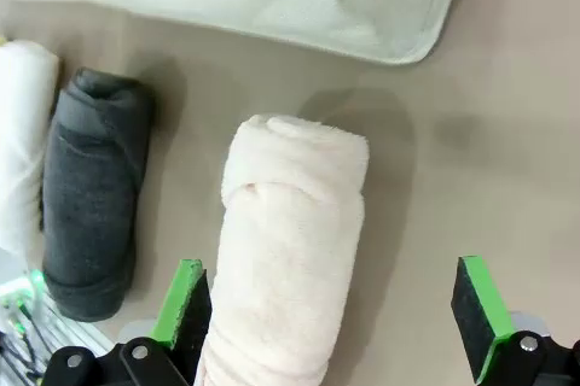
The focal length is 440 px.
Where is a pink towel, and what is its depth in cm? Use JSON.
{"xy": [289, 249], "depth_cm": 20.7}
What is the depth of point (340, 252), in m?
0.222
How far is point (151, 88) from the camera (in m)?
0.334
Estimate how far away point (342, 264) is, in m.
0.225
